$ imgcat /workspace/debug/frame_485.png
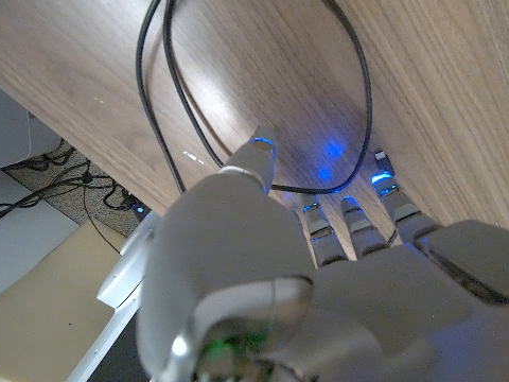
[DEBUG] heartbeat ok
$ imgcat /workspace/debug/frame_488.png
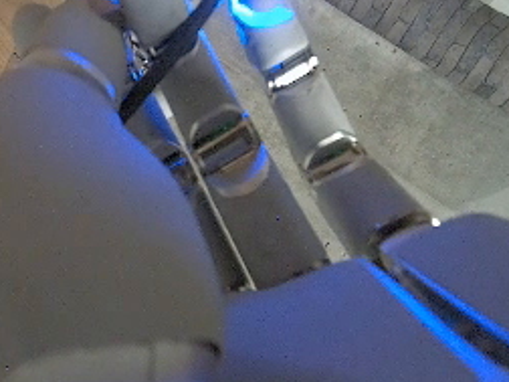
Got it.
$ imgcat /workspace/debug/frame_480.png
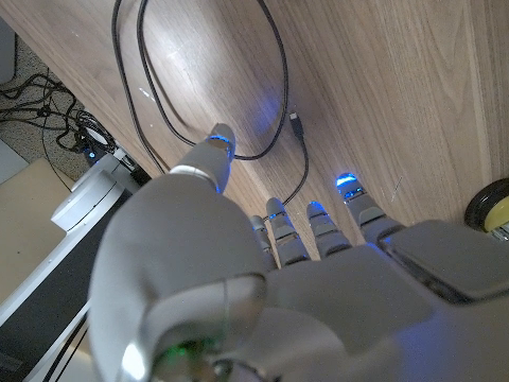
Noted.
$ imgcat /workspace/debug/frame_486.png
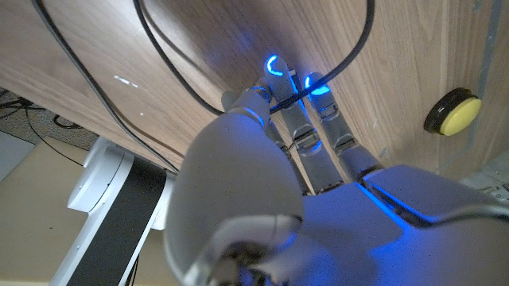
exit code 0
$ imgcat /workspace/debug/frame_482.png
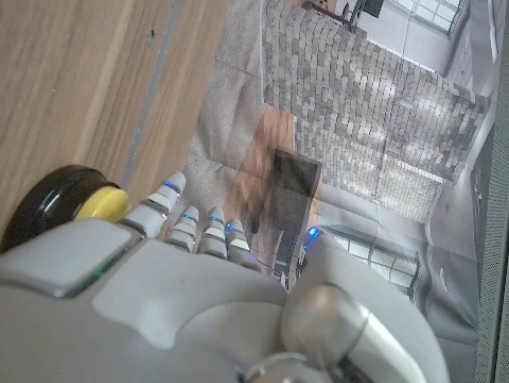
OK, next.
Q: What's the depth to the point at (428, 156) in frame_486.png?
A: around 44.4 cm
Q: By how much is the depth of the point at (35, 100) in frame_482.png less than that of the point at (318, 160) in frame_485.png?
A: 9.8 cm
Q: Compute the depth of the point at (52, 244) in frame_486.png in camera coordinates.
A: around 72.7 cm
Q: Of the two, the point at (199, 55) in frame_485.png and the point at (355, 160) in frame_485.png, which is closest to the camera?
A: the point at (199, 55) in frame_485.png
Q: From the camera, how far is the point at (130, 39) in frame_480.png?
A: around 23.5 cm
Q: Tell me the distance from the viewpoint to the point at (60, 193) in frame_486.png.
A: around 84.2 cm
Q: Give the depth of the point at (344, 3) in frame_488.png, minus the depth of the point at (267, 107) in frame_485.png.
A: 69.5 cm
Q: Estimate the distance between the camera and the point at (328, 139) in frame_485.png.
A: around 20.9 cm
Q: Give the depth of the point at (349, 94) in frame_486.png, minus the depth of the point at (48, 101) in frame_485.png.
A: 5.9 cm
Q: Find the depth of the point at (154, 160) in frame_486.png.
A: around 22.0 cm
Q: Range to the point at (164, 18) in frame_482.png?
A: around 21.4 cm
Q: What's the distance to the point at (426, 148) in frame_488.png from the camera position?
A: around 96.1 cm
